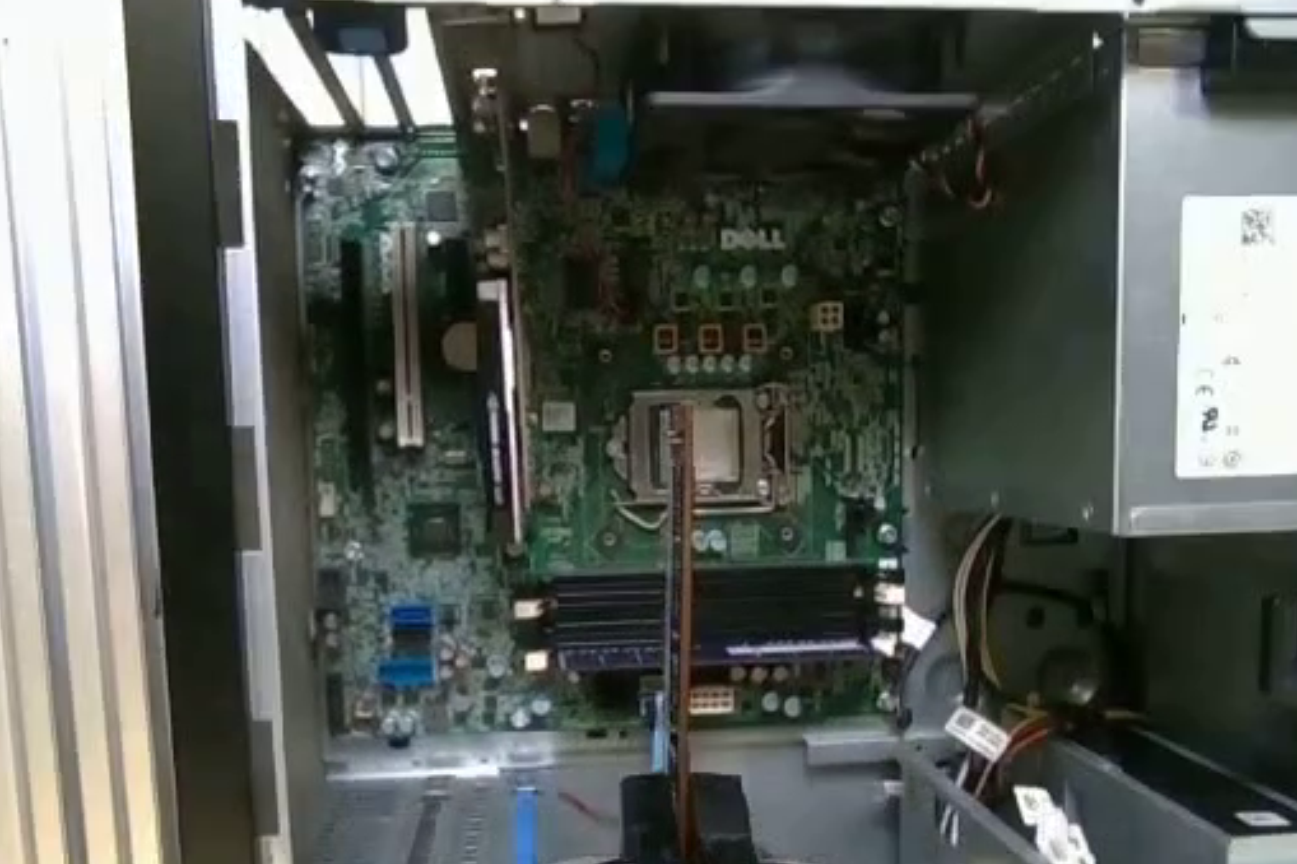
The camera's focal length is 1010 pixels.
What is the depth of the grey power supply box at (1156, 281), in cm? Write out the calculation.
Physical size ≈ 12.9 cm
Opposite edges: (1148, 537), (1164, 71)
Apparent size = √((1164 - 1148)² + (537 - 71)²) = 466 px
Distance = focal length × physical size / apparent size = 1010 × 12.9 / 466 = 28.0 cm
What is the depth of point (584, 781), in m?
0.446
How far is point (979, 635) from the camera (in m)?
0.437
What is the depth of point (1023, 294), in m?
0.334
